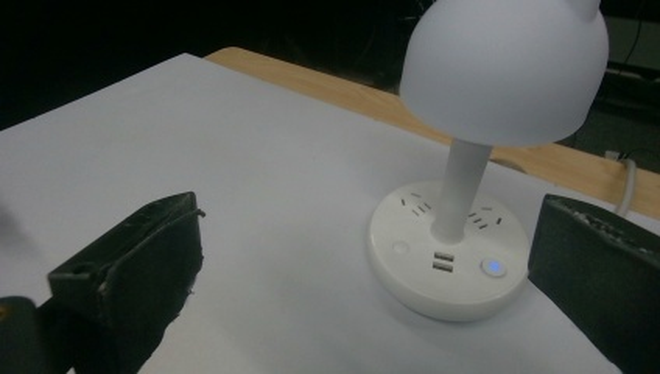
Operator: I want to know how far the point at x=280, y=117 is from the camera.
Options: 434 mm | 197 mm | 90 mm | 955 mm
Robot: 434 mm
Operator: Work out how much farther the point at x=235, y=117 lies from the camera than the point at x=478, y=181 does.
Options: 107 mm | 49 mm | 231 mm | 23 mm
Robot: 231 mm
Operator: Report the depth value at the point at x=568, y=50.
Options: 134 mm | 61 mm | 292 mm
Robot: 134 mm
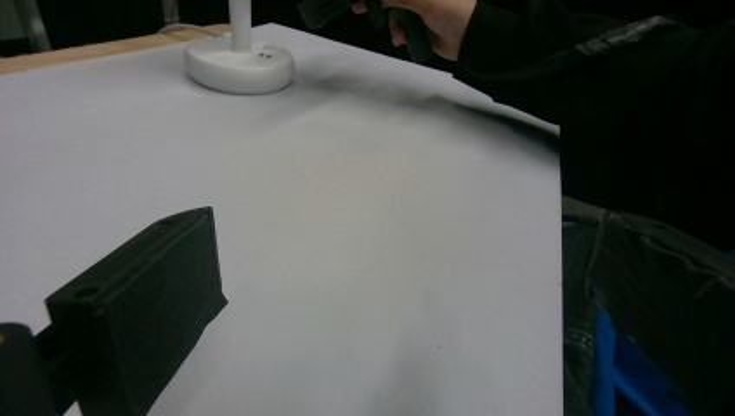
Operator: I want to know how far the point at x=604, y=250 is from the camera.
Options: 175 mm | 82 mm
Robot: 82 mm
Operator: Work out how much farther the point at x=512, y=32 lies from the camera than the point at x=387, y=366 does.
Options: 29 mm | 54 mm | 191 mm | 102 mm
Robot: 191 mm
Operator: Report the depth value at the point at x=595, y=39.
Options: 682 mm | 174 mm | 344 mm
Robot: 344 mm
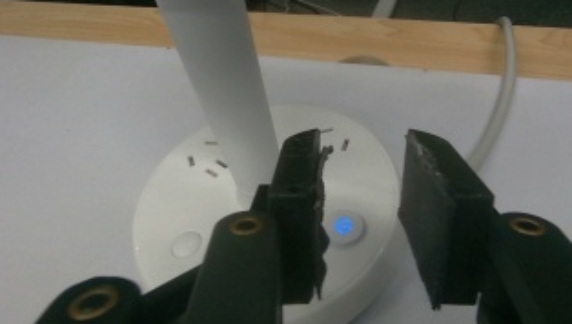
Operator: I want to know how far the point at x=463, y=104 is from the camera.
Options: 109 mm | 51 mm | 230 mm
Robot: 230 mm
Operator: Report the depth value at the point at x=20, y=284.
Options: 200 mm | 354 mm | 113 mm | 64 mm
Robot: 200 mm
